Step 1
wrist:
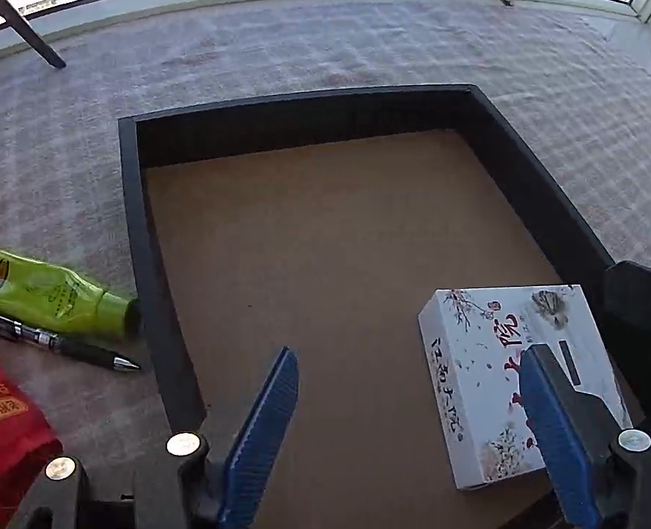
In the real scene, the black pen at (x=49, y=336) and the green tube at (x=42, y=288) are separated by 3 cm, point to point.
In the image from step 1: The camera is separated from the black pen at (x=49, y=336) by 24 cm.
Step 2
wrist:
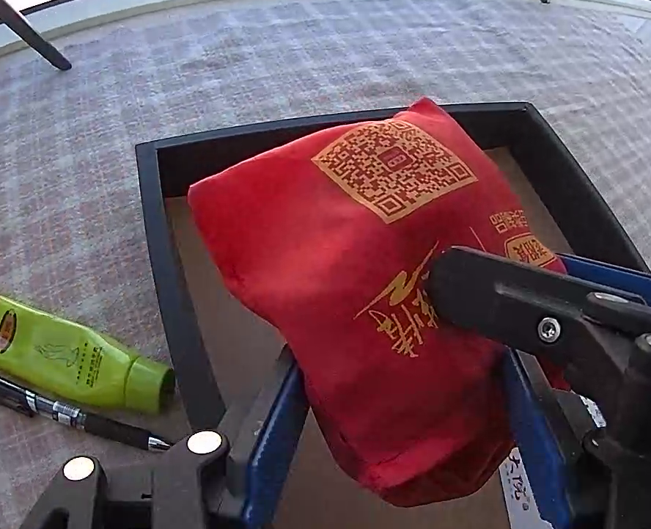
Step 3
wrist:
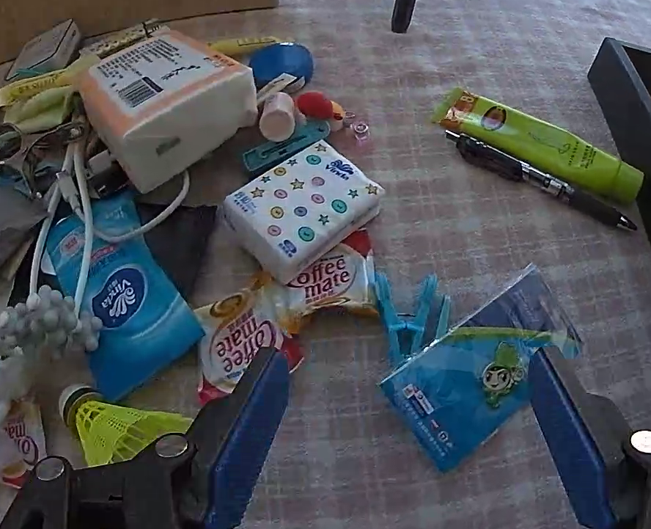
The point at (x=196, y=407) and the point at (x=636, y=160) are 33 cm apart.
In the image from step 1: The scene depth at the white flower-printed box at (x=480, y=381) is 24 cm.
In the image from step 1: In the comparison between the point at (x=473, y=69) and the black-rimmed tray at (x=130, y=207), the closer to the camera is the black-rimmed tray at (x=130, y=207).
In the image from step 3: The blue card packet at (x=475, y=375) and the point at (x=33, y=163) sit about 31 cm from each other.
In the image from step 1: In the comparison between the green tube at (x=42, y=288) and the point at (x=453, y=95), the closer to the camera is the green tube at (x=42, y=288).
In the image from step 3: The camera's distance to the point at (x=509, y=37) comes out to 35 cm.
